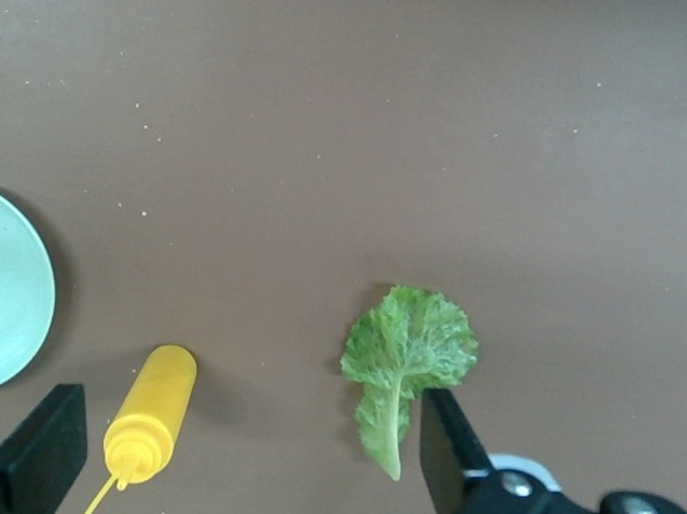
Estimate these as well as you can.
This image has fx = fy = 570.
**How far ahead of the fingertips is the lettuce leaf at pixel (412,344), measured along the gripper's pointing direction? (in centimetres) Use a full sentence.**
Ignoring sideways offset, the lettuce leaf at pixel (412,344) is ahead of the fingertips along the tool axis by 33.9 centimetres.

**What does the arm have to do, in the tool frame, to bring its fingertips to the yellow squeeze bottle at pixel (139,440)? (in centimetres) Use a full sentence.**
Using the gripper's own axes, the move from the fingertips to the yellow squeeze bottle at pixel (139,440) is 9.3 centimetres left, 13.2 centimetres down and 20.6 centimetres forward.

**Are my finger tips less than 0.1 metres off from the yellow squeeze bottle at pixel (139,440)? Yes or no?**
no

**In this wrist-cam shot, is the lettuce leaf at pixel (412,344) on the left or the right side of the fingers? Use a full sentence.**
Measured against the claw, the lettuce leaf at pixel (412,344) lies right.

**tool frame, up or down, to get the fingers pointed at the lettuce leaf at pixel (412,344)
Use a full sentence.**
In the gripper's frame, the vertical direction toward the lettuce leaf at pixel (412,344) is down.

